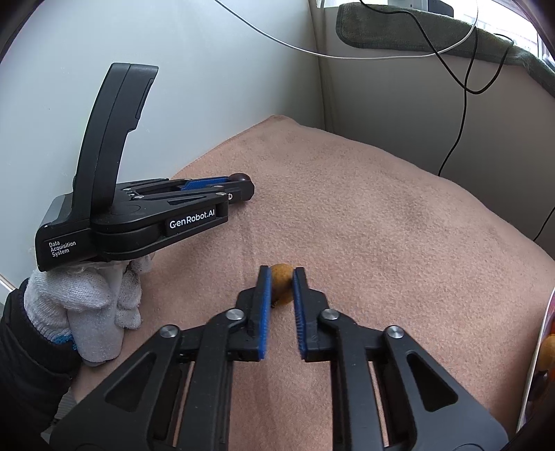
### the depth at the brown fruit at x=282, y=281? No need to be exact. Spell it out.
Twelve centimetres.

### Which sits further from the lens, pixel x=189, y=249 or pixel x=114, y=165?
Pixel x=189, y=249.

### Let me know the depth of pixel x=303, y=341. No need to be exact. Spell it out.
Seven centimetres.

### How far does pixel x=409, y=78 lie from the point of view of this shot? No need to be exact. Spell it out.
Twenty-three centimetres.

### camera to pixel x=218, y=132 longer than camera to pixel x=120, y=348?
Yes.

